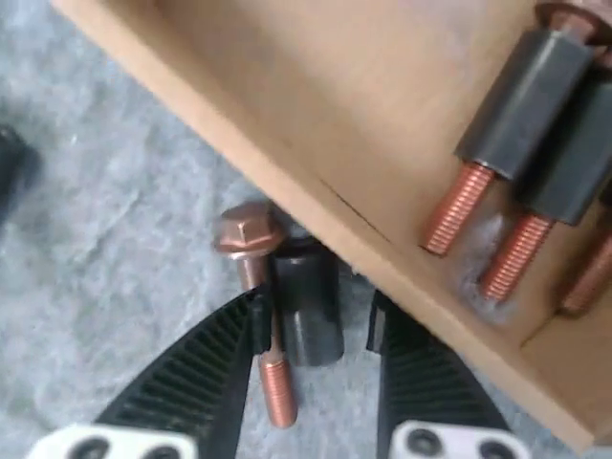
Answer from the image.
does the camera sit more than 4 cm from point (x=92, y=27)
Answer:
yes
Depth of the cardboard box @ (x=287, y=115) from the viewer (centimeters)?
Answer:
roughly 12.3 cm
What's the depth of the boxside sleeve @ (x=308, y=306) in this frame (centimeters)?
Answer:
roughly 12.5 cm
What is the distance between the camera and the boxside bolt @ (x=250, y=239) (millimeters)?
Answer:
roughly 119 mm
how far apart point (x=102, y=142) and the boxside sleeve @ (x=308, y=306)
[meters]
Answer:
roughly 0.075 m
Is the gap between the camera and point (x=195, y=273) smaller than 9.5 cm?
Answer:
no
